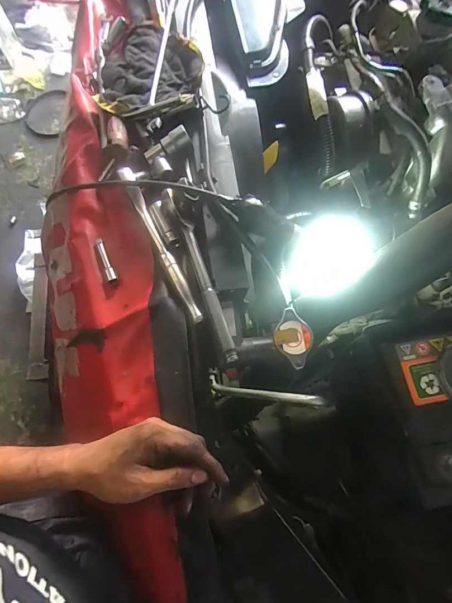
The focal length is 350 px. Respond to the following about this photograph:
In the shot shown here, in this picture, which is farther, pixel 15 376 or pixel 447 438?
pixel 15 376

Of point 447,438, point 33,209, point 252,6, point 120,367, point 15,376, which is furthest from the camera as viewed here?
point 33,209

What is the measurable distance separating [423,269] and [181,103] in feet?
1.251

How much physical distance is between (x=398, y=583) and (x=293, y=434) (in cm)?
24.8

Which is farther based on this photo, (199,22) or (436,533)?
(199,22)

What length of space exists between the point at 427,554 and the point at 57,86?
205.7 centimetres

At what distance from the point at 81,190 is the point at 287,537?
516 mm

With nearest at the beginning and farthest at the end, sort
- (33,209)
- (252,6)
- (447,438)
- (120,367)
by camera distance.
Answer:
(447,438) → (120,367) → (252,6) → (33,209)

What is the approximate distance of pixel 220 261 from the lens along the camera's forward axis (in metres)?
0.436

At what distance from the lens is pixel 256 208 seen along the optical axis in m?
0.427

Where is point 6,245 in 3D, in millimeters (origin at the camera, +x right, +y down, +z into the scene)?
(-949, -242, 1501)

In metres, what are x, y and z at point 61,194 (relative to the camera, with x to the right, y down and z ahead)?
(-0.253, -0.164, 0.534)

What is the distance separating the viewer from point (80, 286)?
490mm

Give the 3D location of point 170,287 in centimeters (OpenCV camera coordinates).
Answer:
(-6.8, -1.7, 42.9)

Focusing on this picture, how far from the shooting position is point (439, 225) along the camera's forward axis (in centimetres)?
37.7

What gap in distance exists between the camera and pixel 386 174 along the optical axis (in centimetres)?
51.6

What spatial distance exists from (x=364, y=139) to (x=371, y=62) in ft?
0.376

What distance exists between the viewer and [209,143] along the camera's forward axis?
1.611 ft

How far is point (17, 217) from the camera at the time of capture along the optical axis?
5.033 ft

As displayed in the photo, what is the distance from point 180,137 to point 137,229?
0.136 meters

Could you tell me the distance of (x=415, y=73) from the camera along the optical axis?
553 mm

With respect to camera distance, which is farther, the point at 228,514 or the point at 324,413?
the point at 324,413

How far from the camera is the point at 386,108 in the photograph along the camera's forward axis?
47.3 cm
